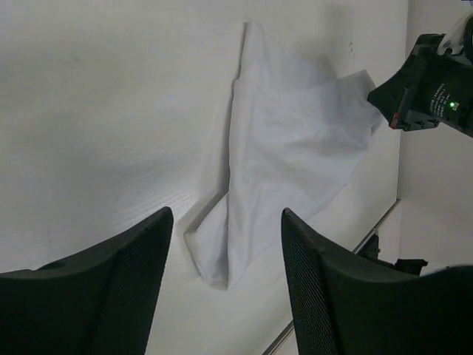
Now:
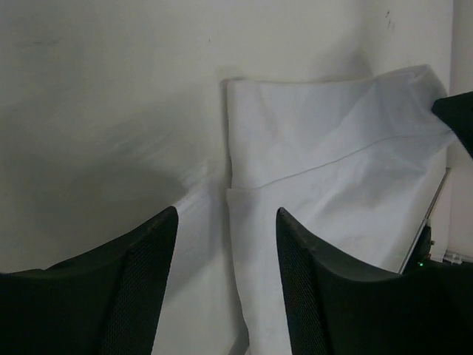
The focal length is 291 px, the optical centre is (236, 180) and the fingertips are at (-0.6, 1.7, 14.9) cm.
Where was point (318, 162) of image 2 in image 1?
[291, 103]
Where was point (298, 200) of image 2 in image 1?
[274, 117]
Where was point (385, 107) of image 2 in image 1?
[341, 97]
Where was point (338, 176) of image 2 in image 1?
[304, 127]
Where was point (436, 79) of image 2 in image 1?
[371, 81]
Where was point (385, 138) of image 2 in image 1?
[339, 121]
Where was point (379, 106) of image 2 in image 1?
[337, 96]
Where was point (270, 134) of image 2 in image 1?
[265, 60]
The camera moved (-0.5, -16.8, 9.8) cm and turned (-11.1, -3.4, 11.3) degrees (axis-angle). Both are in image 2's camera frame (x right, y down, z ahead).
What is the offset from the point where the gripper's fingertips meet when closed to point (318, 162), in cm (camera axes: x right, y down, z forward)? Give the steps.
Match in image 1: (291, 103)
Lens distortion: small
With the camera's turn undone = (291, 103) rotated by (11.1, 3.4, -11.3) degrees = (291, 25)
Parallax in y = 25 - 162 = -137 px
Pixels from centre = 25 - 180 = -155 px
Depth = (focal length × move down - pixels from centre × move ahead) / parallax = (291 × (-16.8) - (-155) × 9.8) / (-137) = (-4888.8 - (-1519)) / (-137) = -3369.8 / (-137) = 24.6 cm
Right of the camera = (x - centre x) × depth / focal length = (318 - 236) × 24.6 / 291 = 6.9 cm
Down from the camera = (y - centre y) × depth / focal length = (162 - 180) × 24.6 / 291 = -1.5 cm
Offset = (right, down, depth) - fingertips = (6.9, -1.5, 24.6) - (-0.6, 1.7, 14.9) = (7.5, -3.2, 9.7) cm
If I closed now, would that point be between the fingertips? no
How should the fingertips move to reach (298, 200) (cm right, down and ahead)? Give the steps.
Match in image 1: (274, 117)
Lens distortion: small
With the camera's turn undone = (274, 117) rotated by (11.1, 3.4, -11.3) degrees = (275, 45)
Parallax in y = 45 - 200 = -155 px
Pixels from centre = 45 - 180 = -135 px
Depth = (focal length × move down - pixels from centre × move ahead) / parallax = (291 × (-16.8) - (-135) × 9.8) / (-155) = (-4888.8 - (-1323)) / (-155) = -3565.8 / (-155) = 23.0 cm
Right of the camera = (x - centre x) × depth / focal length = (298 - 236) × 23.0 / 291 = 4.9 cm
Down from the camera = (y - centre y) × depth / focal length = (200 - 180) × 23.0 / 291 = 1.6 cm
Offset = (right, down, depth) - fingertips = (4.9, 1.6, 23.0) - (-0.6, 1.7, 14.9) = (5.5, -0.1, 8.1) cm
If I closed now, would that point be between the fingertips? no
